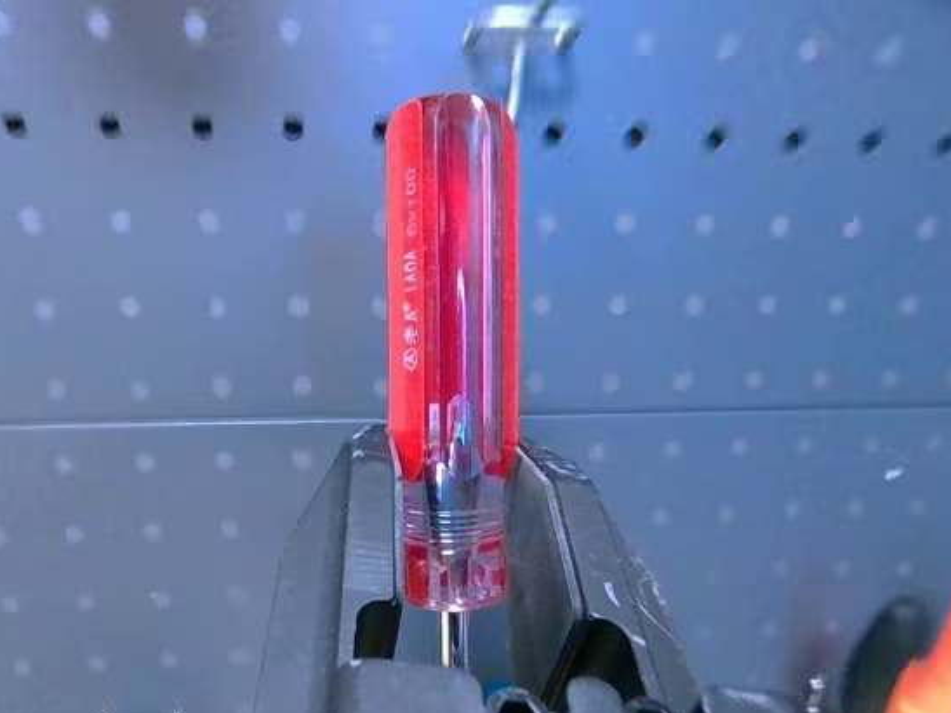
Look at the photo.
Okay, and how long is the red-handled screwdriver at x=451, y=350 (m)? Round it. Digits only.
0.09

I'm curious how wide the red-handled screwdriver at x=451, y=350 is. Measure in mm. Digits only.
24

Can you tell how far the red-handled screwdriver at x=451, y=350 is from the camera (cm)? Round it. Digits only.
12

